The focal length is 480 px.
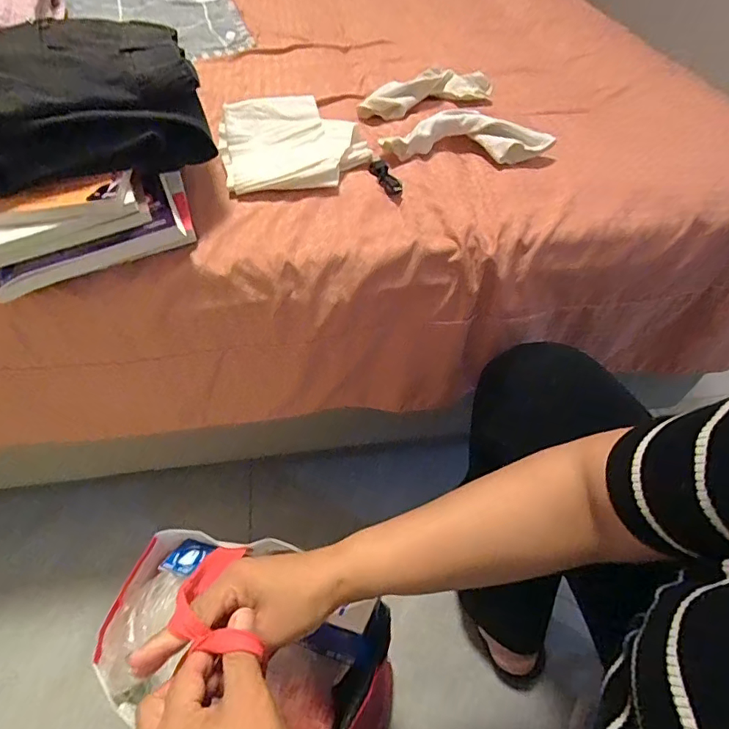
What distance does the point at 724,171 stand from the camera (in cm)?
53.8

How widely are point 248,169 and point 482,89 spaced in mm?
370

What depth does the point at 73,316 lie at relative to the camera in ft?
1.560

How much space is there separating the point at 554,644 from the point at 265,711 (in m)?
0.550

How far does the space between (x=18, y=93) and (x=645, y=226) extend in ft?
1.942

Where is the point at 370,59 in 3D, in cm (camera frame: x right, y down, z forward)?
(0.9, -49.4, 78.1)

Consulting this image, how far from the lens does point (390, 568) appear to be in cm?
34.7

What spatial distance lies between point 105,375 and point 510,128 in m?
0.531

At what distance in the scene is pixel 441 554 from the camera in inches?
13.75

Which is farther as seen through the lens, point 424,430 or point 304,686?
point 424,430

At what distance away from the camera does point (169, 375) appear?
541 mm

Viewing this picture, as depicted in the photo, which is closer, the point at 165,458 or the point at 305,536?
the point at 165,458

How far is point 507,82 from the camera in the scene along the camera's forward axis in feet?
2.301

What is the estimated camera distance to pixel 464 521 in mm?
352

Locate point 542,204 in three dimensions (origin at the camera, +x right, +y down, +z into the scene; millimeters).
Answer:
(190, -171, 514)

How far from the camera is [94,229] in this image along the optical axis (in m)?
0.425

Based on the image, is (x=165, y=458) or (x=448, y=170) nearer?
(x=448, y=170)

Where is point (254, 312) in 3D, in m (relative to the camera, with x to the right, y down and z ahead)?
(-0.115, -0.054, 0.500)

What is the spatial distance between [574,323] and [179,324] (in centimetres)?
45.5

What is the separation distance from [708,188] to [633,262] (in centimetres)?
11.5

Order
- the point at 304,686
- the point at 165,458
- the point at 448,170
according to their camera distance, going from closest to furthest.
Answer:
the point at 304,686, the point at 448,170, the point at 165,458

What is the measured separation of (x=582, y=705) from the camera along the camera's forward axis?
645 millimetres

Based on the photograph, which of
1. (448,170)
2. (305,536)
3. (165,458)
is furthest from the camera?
(305,536)
